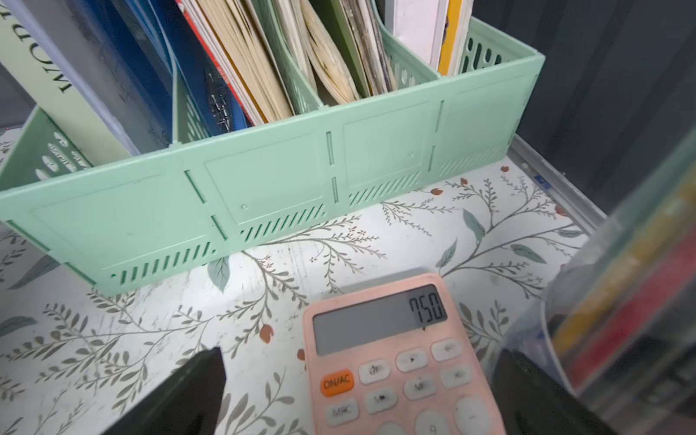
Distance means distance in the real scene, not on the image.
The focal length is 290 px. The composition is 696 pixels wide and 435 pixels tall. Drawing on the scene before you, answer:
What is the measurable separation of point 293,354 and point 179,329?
76mm

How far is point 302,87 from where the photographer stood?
212 millimetres

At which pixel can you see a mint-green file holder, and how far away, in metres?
(273,188), 0.201 metres

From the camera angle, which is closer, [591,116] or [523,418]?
[523,418]

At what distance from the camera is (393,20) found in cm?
23.7

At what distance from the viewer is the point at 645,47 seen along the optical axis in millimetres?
204

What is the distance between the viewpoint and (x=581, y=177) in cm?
27.6

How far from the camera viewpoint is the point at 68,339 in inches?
7.72

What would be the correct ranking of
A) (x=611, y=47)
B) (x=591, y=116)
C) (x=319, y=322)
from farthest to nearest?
(x=591, y=116)
(x=611, y=47)
(x=319, y=322)

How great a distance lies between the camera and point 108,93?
0.174 meters

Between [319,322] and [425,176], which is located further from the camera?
[425,176]

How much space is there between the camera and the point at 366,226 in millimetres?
242

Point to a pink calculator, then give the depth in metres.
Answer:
(390, 386), 0.159 metres

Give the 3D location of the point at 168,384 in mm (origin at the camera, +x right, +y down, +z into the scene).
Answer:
(-48, 42, 84)

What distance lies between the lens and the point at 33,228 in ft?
0.527

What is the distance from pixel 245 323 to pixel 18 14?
179 millimetres

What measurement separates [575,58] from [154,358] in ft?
1.304

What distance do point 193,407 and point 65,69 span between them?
0.165m

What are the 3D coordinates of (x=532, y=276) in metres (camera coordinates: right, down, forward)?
(0.132, 0.039, 0.204)
